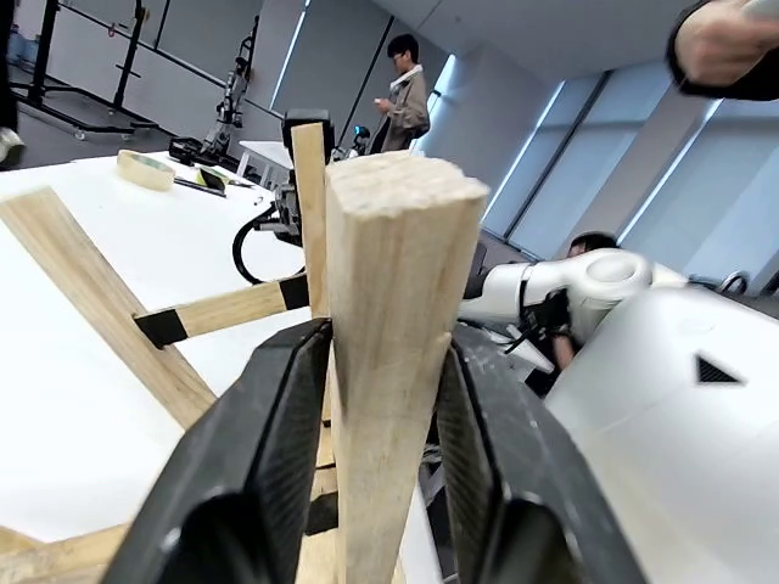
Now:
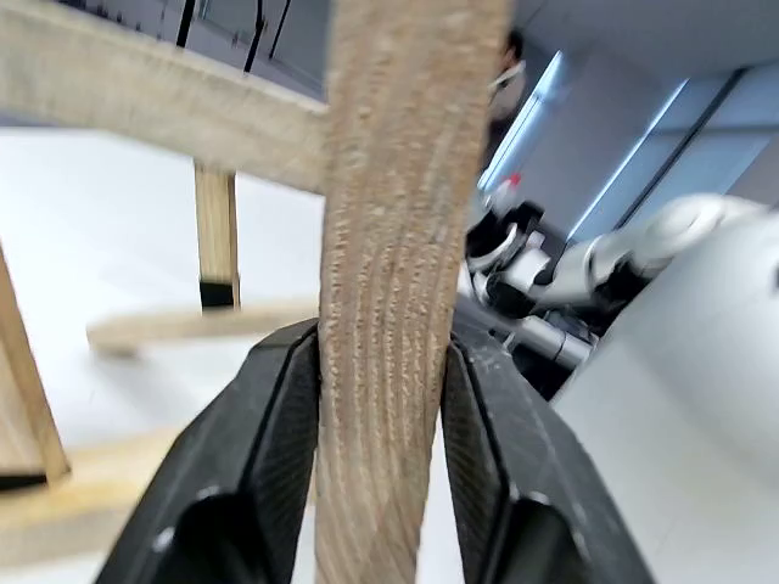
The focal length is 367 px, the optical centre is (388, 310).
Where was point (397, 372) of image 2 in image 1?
moved
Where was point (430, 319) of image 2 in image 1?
moved
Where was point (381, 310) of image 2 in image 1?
moved
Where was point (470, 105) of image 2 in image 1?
moved
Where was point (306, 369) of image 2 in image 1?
on the gripper
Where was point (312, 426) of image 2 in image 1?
on the gripper
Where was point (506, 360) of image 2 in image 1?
on the gripper
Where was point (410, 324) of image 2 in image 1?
moved
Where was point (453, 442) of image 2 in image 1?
on the gripper
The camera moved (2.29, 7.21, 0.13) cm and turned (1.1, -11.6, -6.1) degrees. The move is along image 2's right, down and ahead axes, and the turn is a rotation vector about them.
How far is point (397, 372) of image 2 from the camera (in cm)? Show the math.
In image 1: it moved, so can't triangulate
Depth by eye ≈ 8.4 cm
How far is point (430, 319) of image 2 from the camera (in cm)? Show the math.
In image 1: it moved, so can't triangulate
Depth by eye ≈ 8.1 cm
